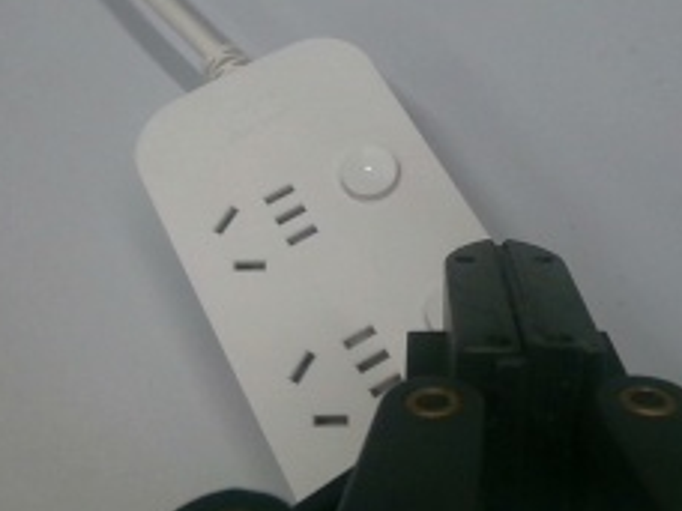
Input: Looking at this photo, what's the depth of the point at (x=378, y=97) (centimetres)? Just the number.
Output: 17.0
Input: Could you check if the point at (x=160, y=425) is closer to the camera than 10 cm?
Output: no
Input: Find the distance between the point at (x=608, y=401) and the camera. Answer in centimetres. Just the number.
Output: 6.8
Input: Find the depth of the point at (x=551, y=386). Answer in centimetres. Just the number.
Output: 7.3
Input: How much more distant than the point at (x=668, y=357) is the point at (x=605, y=7) (centimetres)? Just the number.
Output: 4.2
Input: Report the depth value at the point at (x=593, y=428). Answer in centimetres. Just the number.
Output: 6.8
